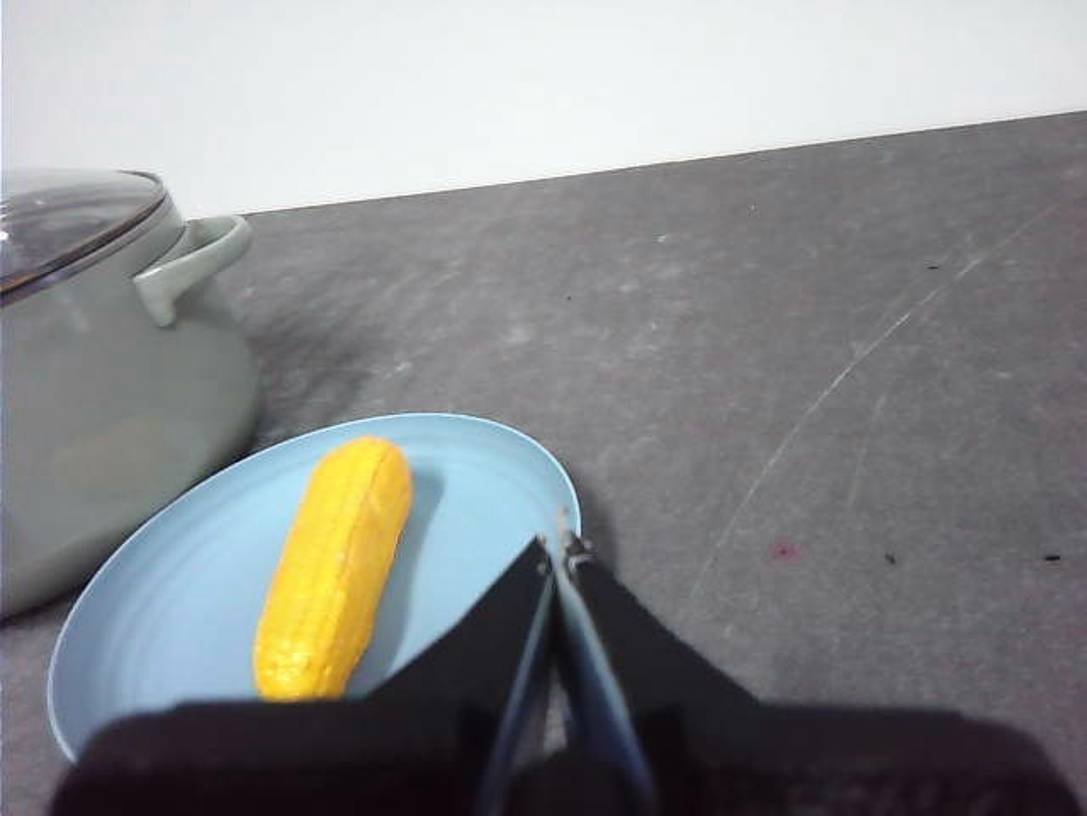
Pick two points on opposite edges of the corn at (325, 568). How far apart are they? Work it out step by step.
Real span ≈ 4.0 cm
Opposite edges: (281, 555), (385, 587)
Span in the image = √((385 − 281)² + (587 − 555)²) = 109 px
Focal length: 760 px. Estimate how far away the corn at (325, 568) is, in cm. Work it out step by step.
Distance = focal length × real span ÷ span in the image = 760 × 4.0 ÷ 109 = 27.9 cm
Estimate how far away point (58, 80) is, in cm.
81.3
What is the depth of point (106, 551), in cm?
33.0
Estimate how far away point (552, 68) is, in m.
0.71
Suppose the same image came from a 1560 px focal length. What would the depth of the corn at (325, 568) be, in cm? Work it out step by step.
Distance = focal length × real span ÷ span in the image = 1560 × 4.0 ÷ 109 = 57.2 cm
